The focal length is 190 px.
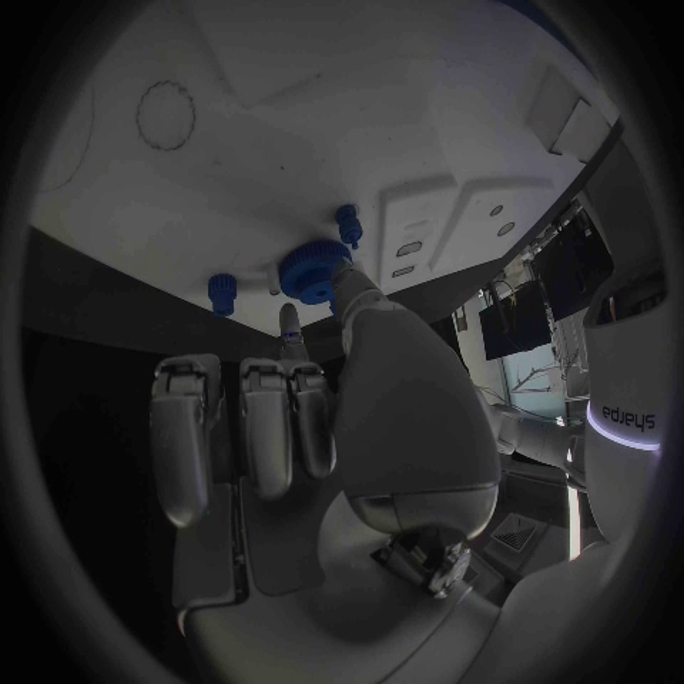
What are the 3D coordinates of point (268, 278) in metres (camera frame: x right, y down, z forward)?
(-0.050, -0.037, 0.131)

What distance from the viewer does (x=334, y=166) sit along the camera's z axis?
7.7 centimetres

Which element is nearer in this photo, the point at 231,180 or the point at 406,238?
the point at 231,180

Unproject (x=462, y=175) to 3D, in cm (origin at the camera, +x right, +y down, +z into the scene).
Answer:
(8.1, -8.6, 9.1)

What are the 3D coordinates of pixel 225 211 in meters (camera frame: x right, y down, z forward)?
(-0.056, -0.053, 0.079)

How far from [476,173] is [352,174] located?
0.09 m

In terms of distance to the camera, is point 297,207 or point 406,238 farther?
point 406,238

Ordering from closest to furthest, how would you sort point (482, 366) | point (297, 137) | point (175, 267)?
point (297, 137) < point (175, 267) < point (482, 366)

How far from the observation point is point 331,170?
0.258ft

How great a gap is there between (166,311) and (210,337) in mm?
86

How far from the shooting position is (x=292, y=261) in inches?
4.98

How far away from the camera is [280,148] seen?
0.204 ft

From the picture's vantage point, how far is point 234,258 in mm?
111

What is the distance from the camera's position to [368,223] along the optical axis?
12.1 centimetres

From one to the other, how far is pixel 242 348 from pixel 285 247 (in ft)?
0.72

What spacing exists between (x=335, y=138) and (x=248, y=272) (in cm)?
9.7

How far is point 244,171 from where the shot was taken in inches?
2.56

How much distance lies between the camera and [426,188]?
93 millimetres

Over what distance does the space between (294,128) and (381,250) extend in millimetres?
103

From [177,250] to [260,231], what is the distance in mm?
51

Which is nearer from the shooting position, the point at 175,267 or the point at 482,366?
the point at 175,267

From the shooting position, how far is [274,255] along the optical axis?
12.4 centimetres

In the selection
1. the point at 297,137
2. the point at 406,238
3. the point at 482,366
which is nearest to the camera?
the point at 297,137
